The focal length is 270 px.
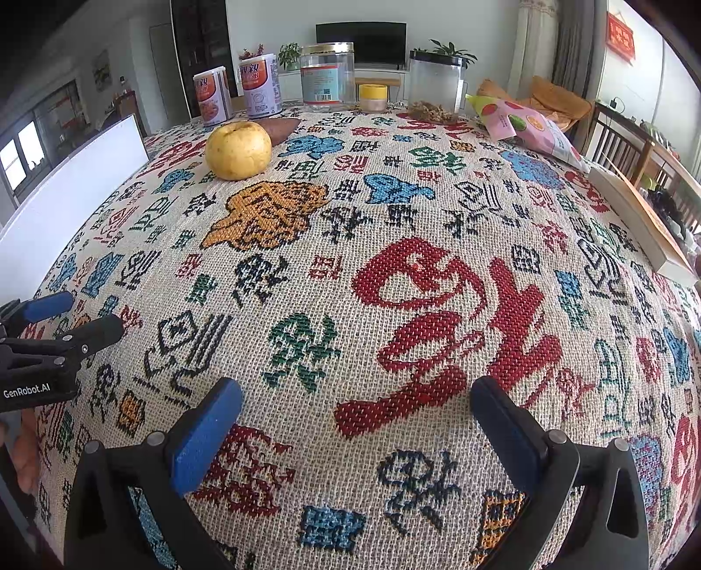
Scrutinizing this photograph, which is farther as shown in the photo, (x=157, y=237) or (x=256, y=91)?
(x=256, y=91)

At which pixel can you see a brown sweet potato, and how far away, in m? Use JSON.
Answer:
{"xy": [283, 128], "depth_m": 0.260}

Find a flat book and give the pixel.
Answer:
[640, 219]

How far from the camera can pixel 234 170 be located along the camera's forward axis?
207mm

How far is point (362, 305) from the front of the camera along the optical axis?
13.6 cm

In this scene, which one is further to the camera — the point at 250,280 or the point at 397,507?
the point at 250,280

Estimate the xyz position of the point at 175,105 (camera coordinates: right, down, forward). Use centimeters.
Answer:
(-274.8, -302.1, 260.6)

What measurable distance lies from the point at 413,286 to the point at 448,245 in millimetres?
43

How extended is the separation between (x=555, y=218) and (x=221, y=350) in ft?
0.923

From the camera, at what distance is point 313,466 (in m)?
0.091

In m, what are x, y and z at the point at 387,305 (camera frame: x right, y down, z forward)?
(0.017, 0.002, 0.137)

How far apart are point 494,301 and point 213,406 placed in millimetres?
144

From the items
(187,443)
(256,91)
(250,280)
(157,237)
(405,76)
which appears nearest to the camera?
(187,443)

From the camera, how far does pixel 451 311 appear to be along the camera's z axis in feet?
0.438

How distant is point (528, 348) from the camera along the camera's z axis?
0.390 ft

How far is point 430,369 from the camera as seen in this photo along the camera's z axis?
116mm

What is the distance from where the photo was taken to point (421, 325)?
12.9cm

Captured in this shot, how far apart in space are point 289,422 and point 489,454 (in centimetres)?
8.6

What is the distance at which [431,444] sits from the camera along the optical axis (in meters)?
0.096

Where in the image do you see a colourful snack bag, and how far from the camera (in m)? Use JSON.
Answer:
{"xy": [526, 127], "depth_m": 0.263}
